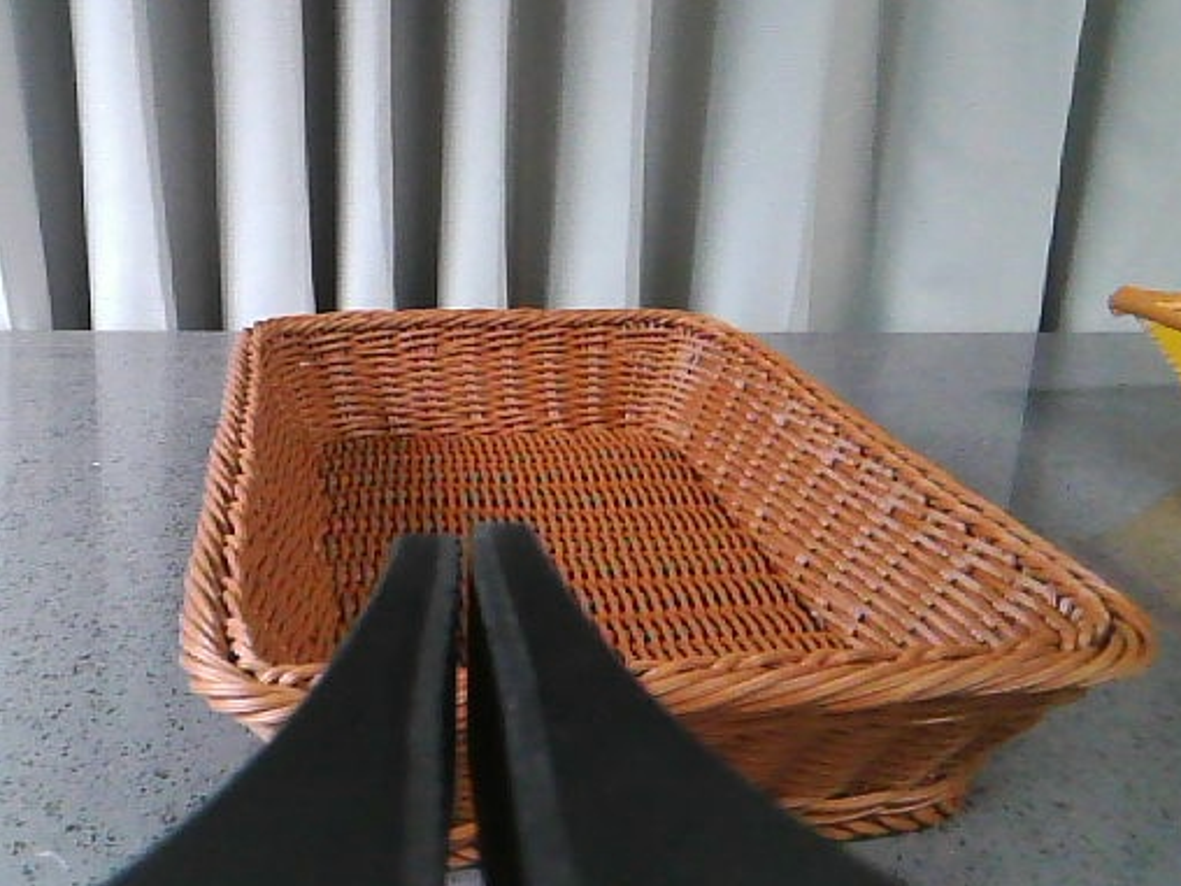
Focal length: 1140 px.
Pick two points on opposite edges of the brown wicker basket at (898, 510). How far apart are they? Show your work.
Real span ~ 26.4 cm
Edge pixels: (208, 477), (1154, 645)
Apparent span = sqrt((1154 - 208)**2 + (645 - 477)**2) = 961 px
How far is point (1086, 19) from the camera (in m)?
0.754
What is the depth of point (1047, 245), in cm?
79.3
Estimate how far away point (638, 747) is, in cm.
7.3
